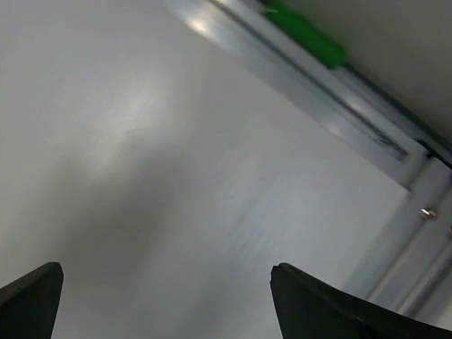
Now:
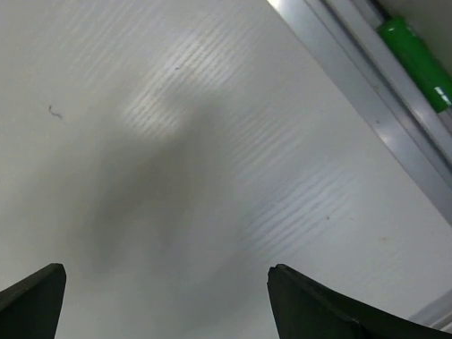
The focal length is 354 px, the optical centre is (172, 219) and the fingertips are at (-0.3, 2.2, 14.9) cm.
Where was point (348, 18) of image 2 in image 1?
[244, 14]
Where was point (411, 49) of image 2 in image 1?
[294, 23]
